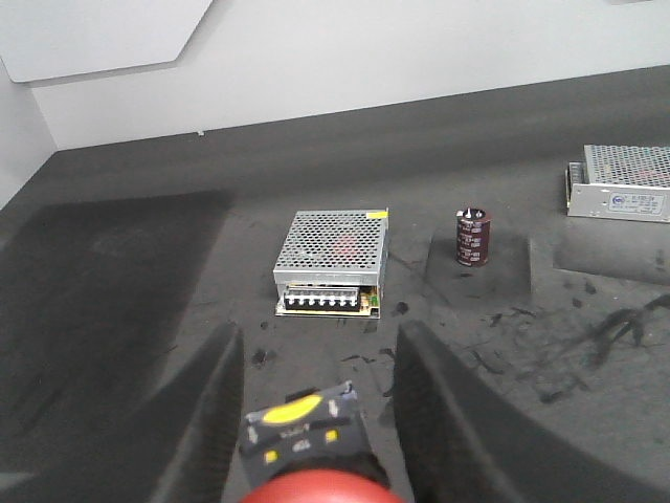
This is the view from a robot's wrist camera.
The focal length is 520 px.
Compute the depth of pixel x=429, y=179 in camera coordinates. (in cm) approximately 66.3 cm
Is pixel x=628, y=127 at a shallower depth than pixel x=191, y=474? nope
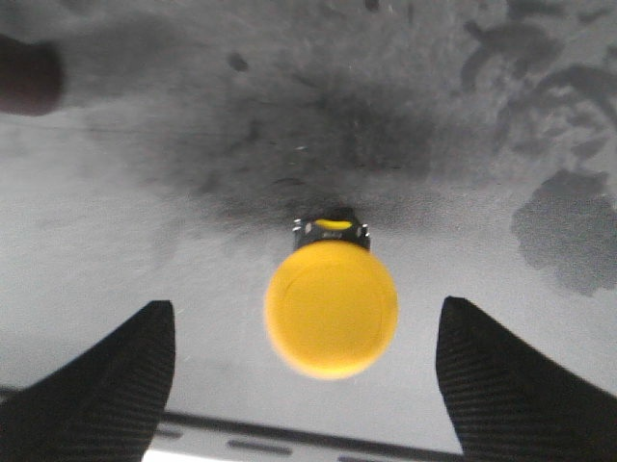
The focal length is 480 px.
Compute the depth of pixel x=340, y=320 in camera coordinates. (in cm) approximately 13.3 cm
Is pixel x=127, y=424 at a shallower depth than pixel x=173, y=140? yep
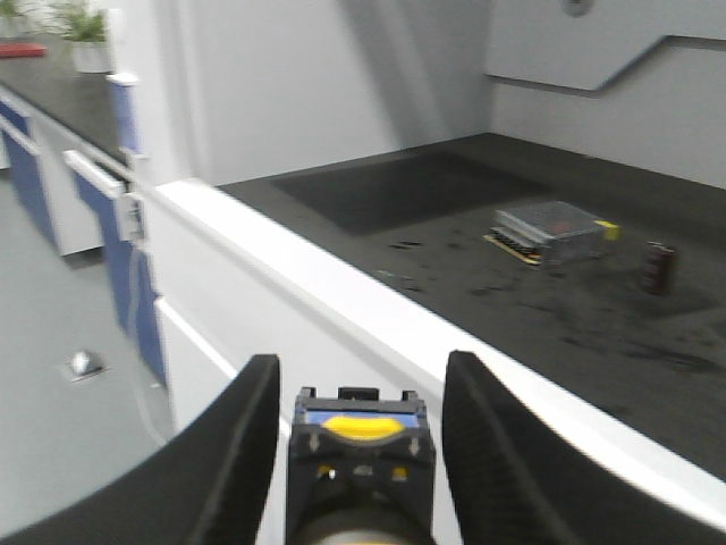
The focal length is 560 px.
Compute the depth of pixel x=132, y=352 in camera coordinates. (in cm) approximately 194.0 cm
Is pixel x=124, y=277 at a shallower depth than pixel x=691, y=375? nope
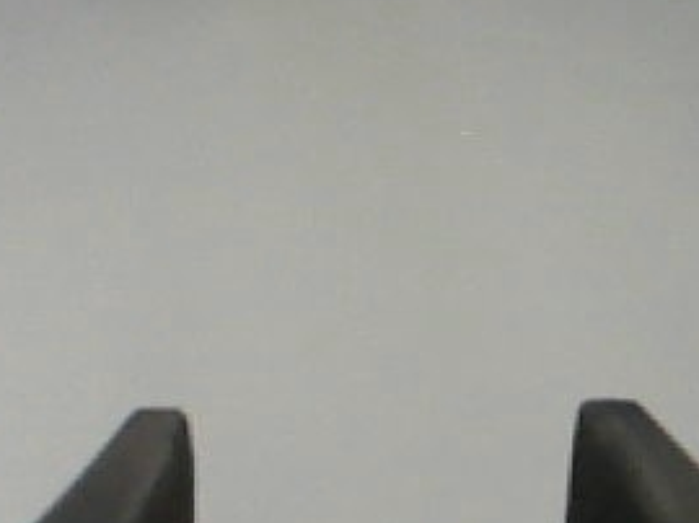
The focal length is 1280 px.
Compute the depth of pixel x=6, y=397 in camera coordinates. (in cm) approximately 175.1 cm
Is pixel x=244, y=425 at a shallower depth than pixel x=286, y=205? yep
